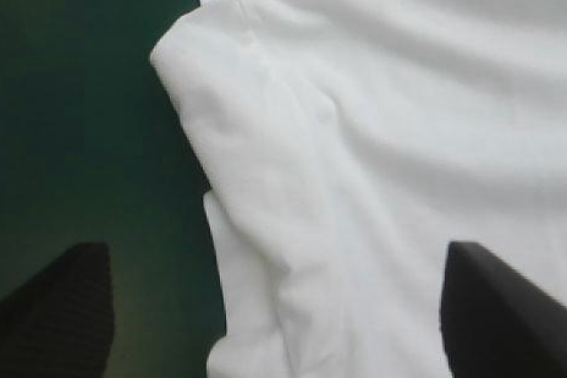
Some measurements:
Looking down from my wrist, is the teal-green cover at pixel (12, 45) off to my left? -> Yes.
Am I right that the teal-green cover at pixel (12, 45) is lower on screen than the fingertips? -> No.
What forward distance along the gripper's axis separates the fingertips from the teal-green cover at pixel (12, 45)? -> 0.239 metres.
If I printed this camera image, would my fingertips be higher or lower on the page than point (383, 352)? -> Higher.
